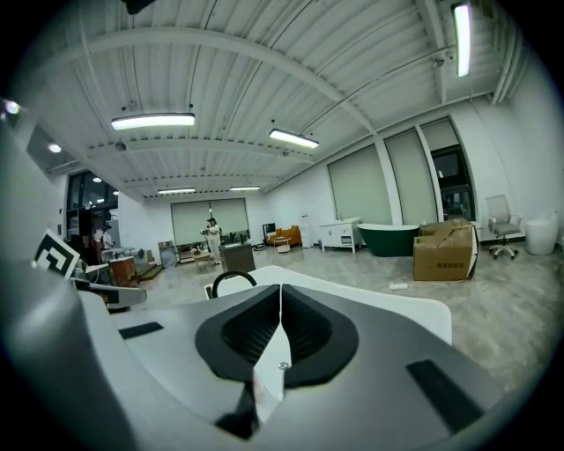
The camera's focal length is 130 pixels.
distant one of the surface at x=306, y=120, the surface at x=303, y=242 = the surface at x=303, y=242
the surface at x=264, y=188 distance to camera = 575 centimetres
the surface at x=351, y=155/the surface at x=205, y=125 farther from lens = the surface at x=351, y=155
